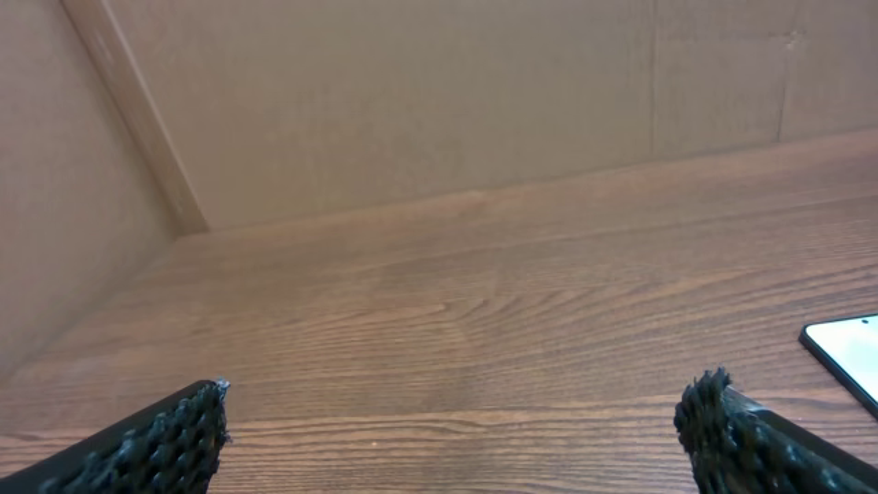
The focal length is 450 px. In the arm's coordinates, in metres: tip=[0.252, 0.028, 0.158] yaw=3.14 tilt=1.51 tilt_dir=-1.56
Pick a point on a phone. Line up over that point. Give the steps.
Phone: at (840, 340)
Going straight down, the gripper lands: below the image
Error right in the image: about 0.226 m
Error up in the image: about 0.147 m
Image right, in the arm's axes = (cos(yaw), sin(yaw)) = (cos(3.14), sin(3.14)) = (-1.000, 0.002)
Image up, in the arm's axes = (-sin(yaw), cos(yaw)) = (-0.002, -1.000)
Move = error right * image right + error up * image up = 0.226 * (-1.000, 0.002) + 0.147 * (-0.002, -1.000) = (-0.226, -0.147) m
New position = tip + move = (0.252, 0.028) + (-0.226, -0.147) = (0.026, -0.119) m
Distance to move = sqrt((-0.226)^2 + (-0.147)^2) = 0.270 m
Lined up already (within 0.02 m)? 0.270 >= 0.02, so no
